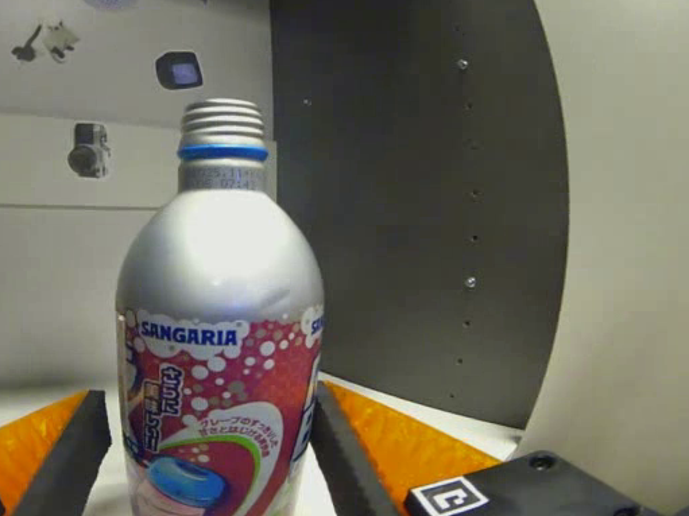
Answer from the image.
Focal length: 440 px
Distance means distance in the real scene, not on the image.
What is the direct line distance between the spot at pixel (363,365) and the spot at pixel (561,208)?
0.208m
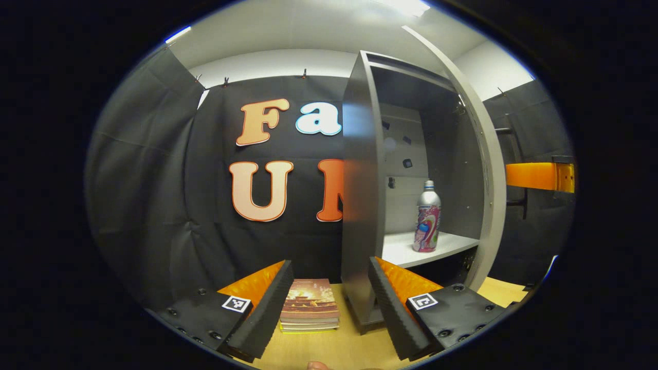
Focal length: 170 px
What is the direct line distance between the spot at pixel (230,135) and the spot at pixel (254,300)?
0.884m
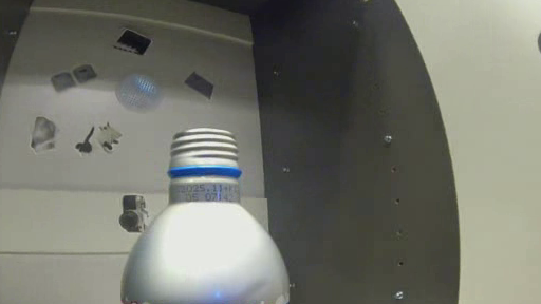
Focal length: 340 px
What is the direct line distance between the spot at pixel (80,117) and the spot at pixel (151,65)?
0.131m
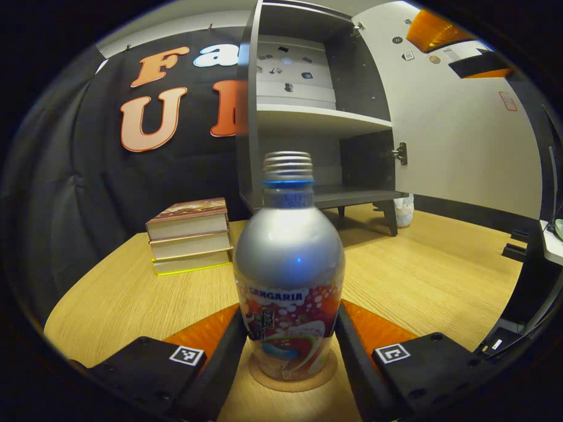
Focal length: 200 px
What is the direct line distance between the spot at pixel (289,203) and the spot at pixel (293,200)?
0.003m
